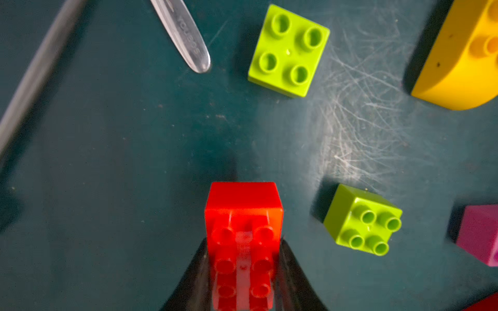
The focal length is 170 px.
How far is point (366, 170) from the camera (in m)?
0.124
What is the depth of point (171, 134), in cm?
11.4
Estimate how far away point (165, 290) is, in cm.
14.0
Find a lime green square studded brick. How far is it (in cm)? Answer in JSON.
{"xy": [293, 38], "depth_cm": 9.0}
